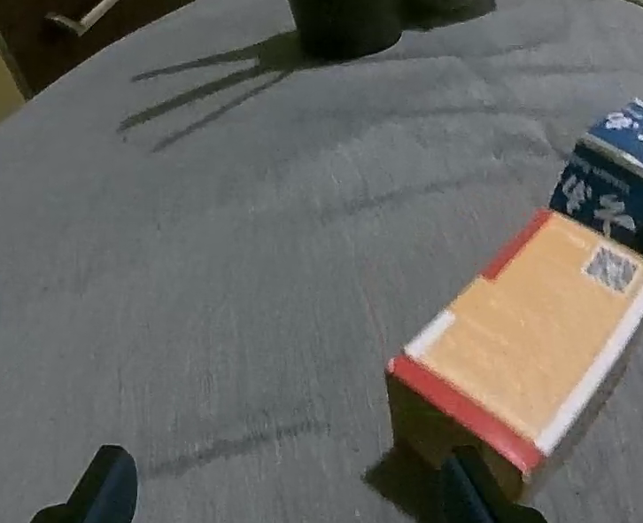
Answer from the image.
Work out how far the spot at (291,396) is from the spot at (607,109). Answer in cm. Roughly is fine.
roughly 24 cm

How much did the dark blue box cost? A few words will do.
Can't tell from the photo.

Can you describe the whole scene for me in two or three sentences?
A wrinkled grey surface fills most of the view, with an orange box edged in red and white on the right and a dark blue box with pale writing behind it. A dark object stands at the top, casting a shadow with several finger-like streaks. Two dark gripper tips show at the bottom edge.

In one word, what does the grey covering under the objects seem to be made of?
Fabric

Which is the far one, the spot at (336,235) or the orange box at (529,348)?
the spot at (336,235)

